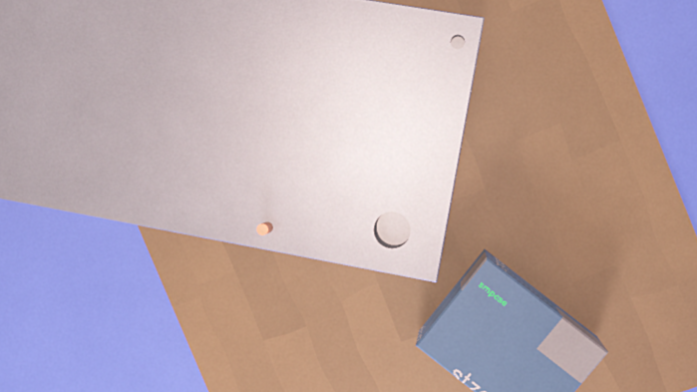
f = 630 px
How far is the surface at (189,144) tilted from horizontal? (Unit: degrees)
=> Approximately 0°.
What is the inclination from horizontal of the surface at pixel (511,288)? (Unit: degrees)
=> Approximately 0°.
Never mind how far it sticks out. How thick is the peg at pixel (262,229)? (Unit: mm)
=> Approximately 5 millimeters.
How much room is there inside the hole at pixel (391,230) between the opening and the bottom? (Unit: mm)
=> Approximately 10 millimeters.
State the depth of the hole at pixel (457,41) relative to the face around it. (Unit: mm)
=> Approximately 5 millimeters.
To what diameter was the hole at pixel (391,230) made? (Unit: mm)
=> Approximately 15 millimeters.
